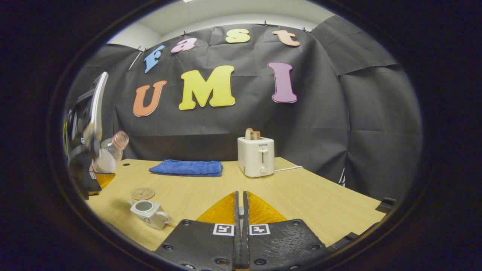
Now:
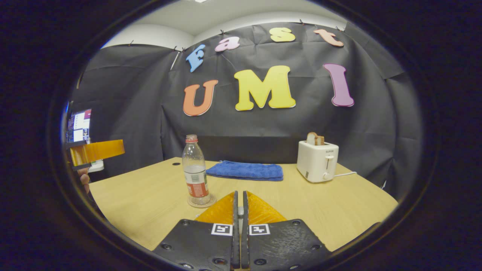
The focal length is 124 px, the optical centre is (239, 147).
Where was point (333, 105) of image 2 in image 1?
[273, 101]
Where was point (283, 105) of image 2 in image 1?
[222, 104]
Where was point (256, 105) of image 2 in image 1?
[197, 104]
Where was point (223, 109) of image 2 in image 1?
[169, 109]
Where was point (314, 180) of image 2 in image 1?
[252, 175]
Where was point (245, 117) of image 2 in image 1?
[188, 116]
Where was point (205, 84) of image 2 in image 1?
[154, 85]
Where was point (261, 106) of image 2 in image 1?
[202, 105]
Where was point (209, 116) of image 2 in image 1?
[155, 116]
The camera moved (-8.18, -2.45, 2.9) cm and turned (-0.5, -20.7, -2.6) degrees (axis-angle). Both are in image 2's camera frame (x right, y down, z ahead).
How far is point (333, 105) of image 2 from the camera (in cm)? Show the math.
In image 1: (273, 101)
Lens distortion: too large to triangulate
Depth ≈ 50.0 cm
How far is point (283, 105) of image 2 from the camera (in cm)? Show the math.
In image 1: (222, 104)
Lens distortion: too large to triangulate
Depth ≈ 62.9 cm
